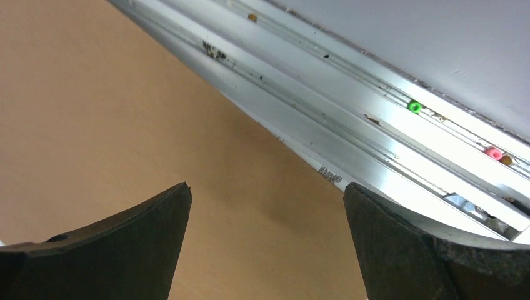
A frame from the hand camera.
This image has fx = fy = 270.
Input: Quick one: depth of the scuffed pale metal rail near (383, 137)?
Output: 0.183 m or so.
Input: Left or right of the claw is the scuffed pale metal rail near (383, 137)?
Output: Should be right.
